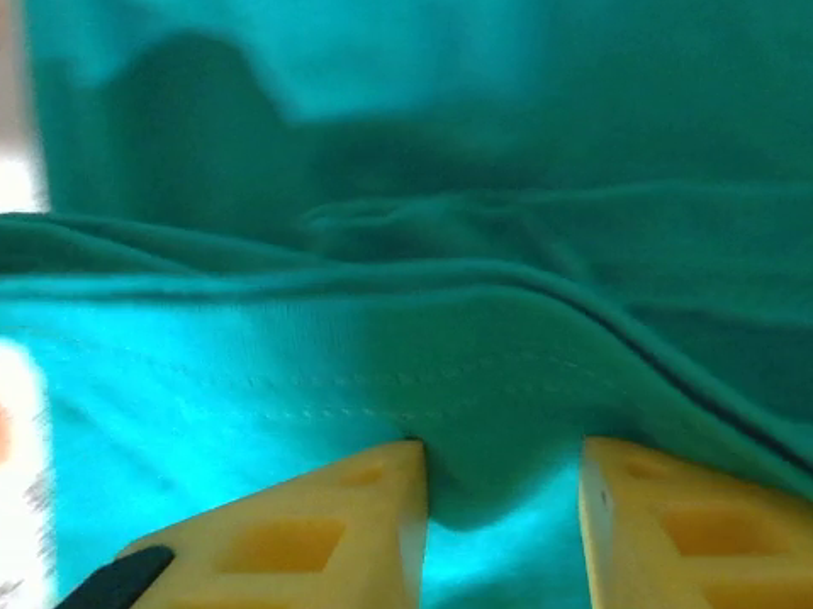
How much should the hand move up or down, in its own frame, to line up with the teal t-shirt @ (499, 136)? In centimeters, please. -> up 4.0
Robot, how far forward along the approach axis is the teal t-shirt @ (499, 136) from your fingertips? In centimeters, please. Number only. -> 2.7
